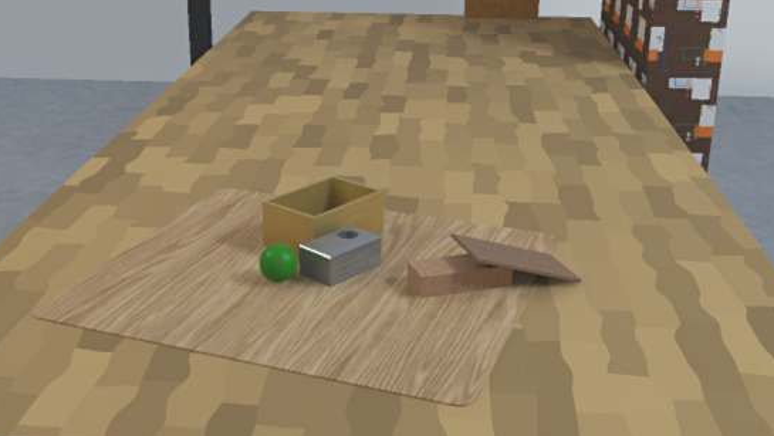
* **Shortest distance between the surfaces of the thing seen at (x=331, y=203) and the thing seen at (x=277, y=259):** 35 mm
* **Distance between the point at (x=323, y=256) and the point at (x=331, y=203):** 182 mm
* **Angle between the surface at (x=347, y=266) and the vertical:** 0 degrees
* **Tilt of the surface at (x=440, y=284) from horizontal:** 90 degrees
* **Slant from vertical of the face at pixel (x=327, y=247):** 89 degrees
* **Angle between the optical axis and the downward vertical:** 69 degrees
